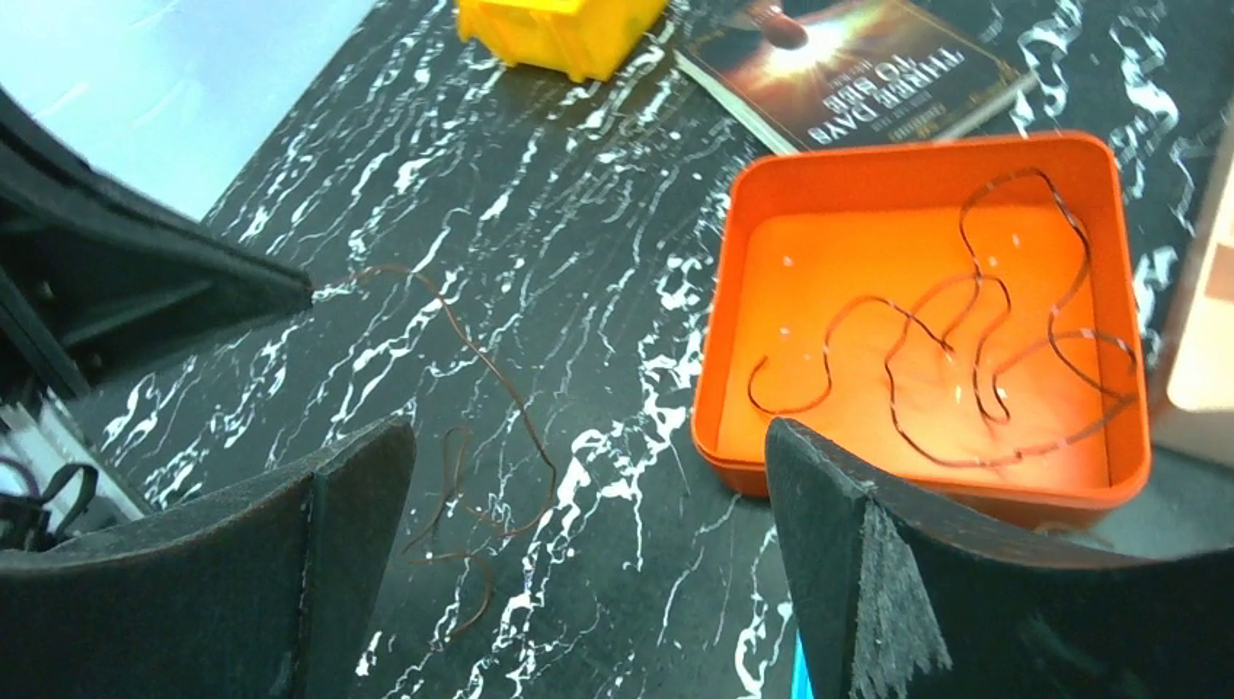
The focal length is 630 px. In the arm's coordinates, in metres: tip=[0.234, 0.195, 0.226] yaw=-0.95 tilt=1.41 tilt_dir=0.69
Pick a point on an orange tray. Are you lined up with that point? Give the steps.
Orange tray: pixel (841, 232)
Where the gripper would land if it went straight down: (758, 583)
Gap right in the picture ≈ 0.077 m
Gap up in the picture ≈ 0.199 m
Picture right, in the arm's axes = (cos(yaw), sin(yaw)) = (cos(-0.95), sin(-0.95)) = (0.582, -0.813)
Picture up, in the arm's axes = (-sin(yaw), cos(yaw)) = (0.813, 0.582)
Move = gap right · picture right + gap up · picture up = 0.077 · (0.582, -0.813) + 0.199 · (0.813, 0.582) = (0.207, 0.053) m
Goal = tip + move = (0.234, 0.195) + (0.207, 0.053) = (0.441, 0.248) m
Distance to move = √(0.207² + 0.053²) = 0.214 m
Lined up (within 0.02 m)? 0.214 ≥ 0.02, so no
